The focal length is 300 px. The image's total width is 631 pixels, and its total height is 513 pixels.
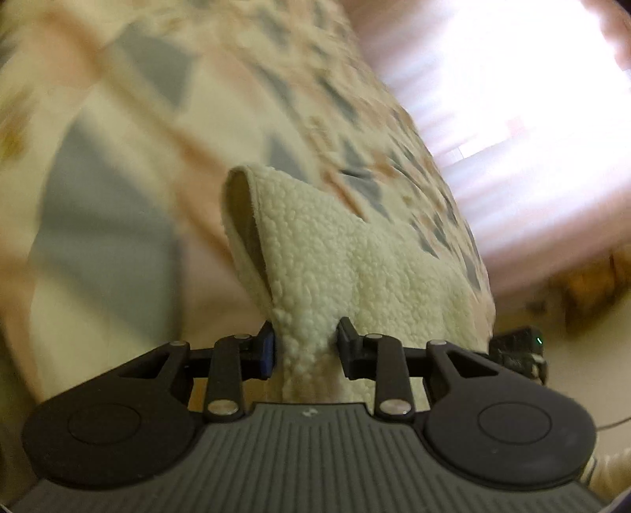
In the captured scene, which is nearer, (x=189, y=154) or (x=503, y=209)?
(x=189, y=154)

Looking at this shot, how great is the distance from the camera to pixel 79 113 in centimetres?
17.2

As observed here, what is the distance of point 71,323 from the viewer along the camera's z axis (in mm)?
146

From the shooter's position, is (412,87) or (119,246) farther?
(412,87)

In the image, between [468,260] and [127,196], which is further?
[468,260]

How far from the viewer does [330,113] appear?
58.8 cm

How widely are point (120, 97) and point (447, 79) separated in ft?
6.462

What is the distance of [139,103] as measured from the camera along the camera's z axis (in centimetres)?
22.1

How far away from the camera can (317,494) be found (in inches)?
1.47

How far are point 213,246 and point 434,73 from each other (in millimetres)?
1985

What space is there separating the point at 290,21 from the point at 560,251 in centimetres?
210.3

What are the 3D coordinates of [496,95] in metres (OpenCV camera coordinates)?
(1.191, -0.989, 1.395)

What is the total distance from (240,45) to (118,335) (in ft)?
1.734

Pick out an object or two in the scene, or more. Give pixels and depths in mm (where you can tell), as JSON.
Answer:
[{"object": "bed", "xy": [118, 166], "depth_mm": 191}, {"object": "cream fleece garment", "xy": [338, 252]}, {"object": "bright pink curtain", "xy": [512, 118], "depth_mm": 1386}]

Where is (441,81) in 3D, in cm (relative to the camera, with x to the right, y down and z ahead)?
(87.2, -111.6, 155.6)

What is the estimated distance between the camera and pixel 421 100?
168.1 centimetres

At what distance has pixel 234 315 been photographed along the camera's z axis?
22.2 centimetres

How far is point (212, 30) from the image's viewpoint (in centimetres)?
38.8
